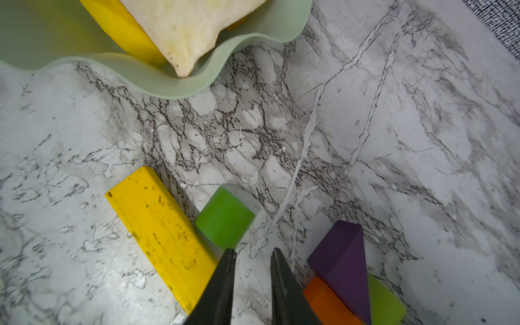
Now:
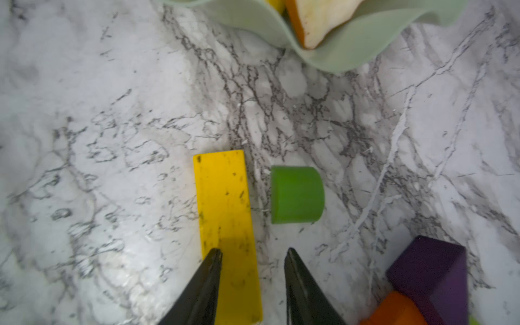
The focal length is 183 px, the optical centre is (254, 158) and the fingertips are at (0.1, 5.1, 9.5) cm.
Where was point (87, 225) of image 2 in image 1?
[16, 259]
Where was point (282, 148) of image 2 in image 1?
[195, 162]
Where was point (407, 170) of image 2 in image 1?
[322, 162]
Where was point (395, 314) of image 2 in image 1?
[311, 297]
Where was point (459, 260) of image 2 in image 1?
[356, 238]
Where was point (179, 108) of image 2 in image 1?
[96, 142]
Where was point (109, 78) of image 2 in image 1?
[30, 128]
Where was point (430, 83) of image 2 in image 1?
[338, 79]
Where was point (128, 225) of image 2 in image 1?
[54, 253]
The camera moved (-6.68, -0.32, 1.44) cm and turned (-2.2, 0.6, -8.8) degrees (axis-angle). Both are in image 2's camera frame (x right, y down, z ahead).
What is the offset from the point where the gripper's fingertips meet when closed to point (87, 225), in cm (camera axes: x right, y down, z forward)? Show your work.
Same point in image 1: (16, 259)
Lens distortion: small
Corrected for the turn = (16, 259) rotated by (2.2, -0.6, 8.8) degrees = (3, 214)
Shift in x = 3 - 87 = -84 px
Pixels from centre = 3 - 254 = -251 px
Depth = (focal length * move right - pixels from centre * move ahead) / shift = (183 * (-6.68) - (-251) * 1.44) / (-84) = (-1222.44 - (-361.44)) / (-84) = -861 / (-84) = 10.2 cm
Right of the camera ≈ -9.4 cm
Down from the camera ≈ 3.5 cm
From the fingertips = (right, down, depth) - fingertips = (-9.4, 3.5, 10.2) - (0.1, 5.1, 9.5) = (-9.5, -1.6, 0.7) cm
Would closing now pinch that exact spot? no
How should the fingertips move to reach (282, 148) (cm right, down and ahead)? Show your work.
Same point in image 1: (195, 162)
Lens distortion: small
Corrected for the turn = (195, 162) rotated by (2.2, -0.6, 8.8) degrees = (193, 146)
Shift in x = 193 - 282 = -89 px
Pixels from centre = 193 - 254 = -61 px
Depth = (focal length * move right - pixels from centre * move ahead) / shift = (183 * (-6.68) - (-61) * 1.44) / (-89) = (-1222.44 - (-87.84)) / (-89) = -1134.6 / (-89) = 12.7 cm
Right of the camera = (x - centre x) * depth / focal length = (282 - 254) * 12.7 / 183 = 1.9 cm
Down from the camera = (y - centre y) * depth / focal length = (148 - 158) * 12.7 / 183 = -0.7 cm
From the fingertips = (right, down, depth) - fingertips = (1.9, -0.7, 12.7) - (0.1, 5.1, 9.5) = (1.8, -5.8, 3.2) cm
Would closing now pinch that exact spot? no
